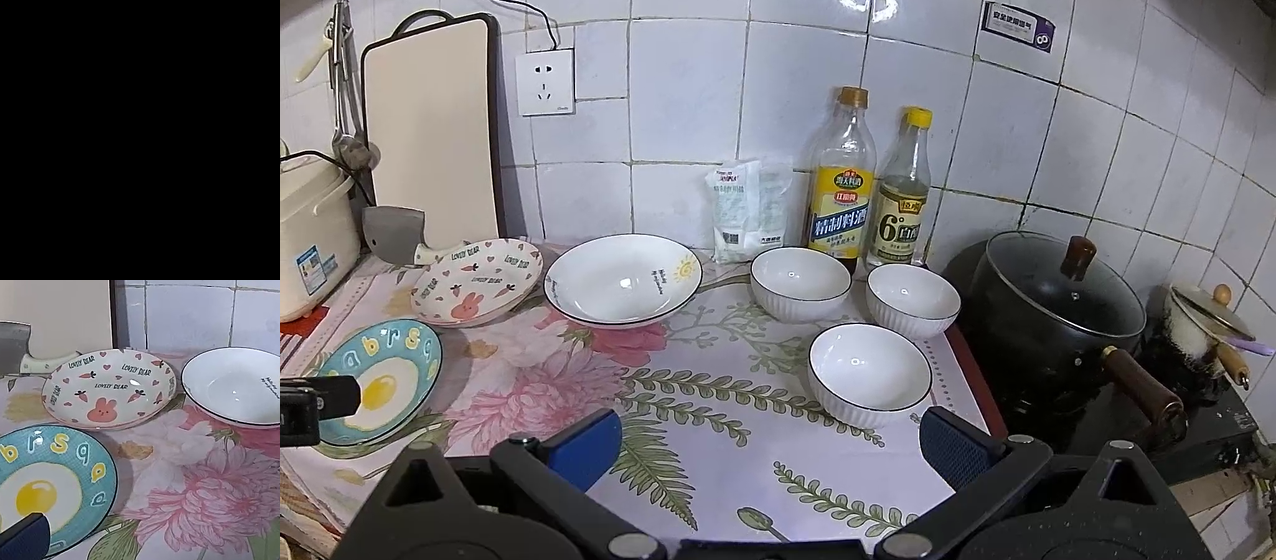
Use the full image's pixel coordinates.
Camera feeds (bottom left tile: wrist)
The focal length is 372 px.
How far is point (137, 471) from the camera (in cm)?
46.4
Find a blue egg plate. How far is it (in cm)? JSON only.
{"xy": [33, 488], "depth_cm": 43.4}
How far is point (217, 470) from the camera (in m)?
0.46
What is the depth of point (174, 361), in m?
0.65
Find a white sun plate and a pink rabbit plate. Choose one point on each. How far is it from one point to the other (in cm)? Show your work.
White sun plate: at (247, 386), depth ≈ 59.8 cm
Pink rabbit plate: at (108, 394), depth ≈ 57.4 cm
Offset in the image plane ≈ 22.3 cm
Depth offset = 59.8 − 57.4 = 2.4 cm
Distance = √(offset in the image plane² + depth offset²) = √(22.3² + 2.4²) = 22.4 cm
